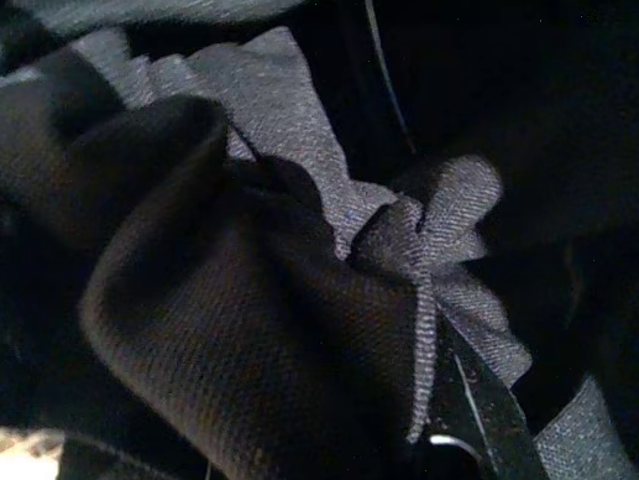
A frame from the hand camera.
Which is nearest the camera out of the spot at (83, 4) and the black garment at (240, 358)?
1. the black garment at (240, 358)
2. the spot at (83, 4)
1. the black garment at (240, 358)
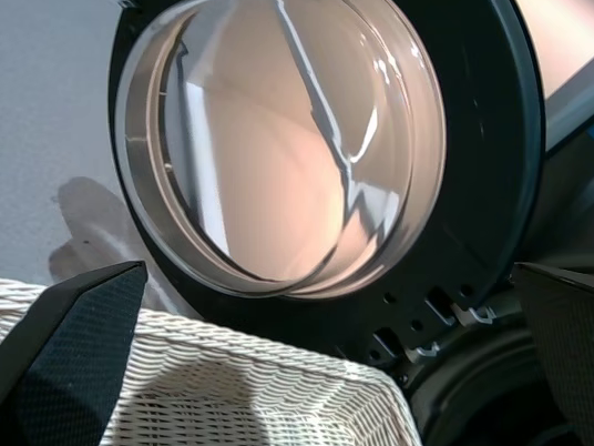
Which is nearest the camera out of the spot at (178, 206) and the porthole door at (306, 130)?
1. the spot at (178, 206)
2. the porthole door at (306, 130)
2. the porthole door at (306, 130)
